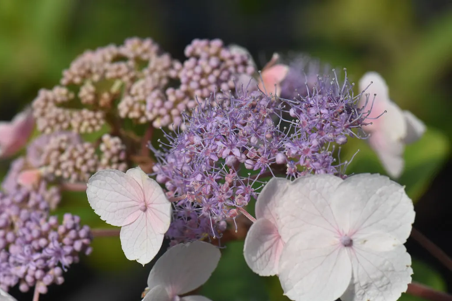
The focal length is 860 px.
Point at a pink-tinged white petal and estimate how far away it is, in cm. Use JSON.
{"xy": [385, 124], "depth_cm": 23.0}
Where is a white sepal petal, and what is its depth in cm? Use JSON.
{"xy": [132, 210], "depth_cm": 18.5}
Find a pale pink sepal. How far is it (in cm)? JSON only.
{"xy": [12, 134], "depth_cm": 23.1}
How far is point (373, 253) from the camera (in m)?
0.174
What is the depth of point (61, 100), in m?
0.220
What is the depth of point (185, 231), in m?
0.187
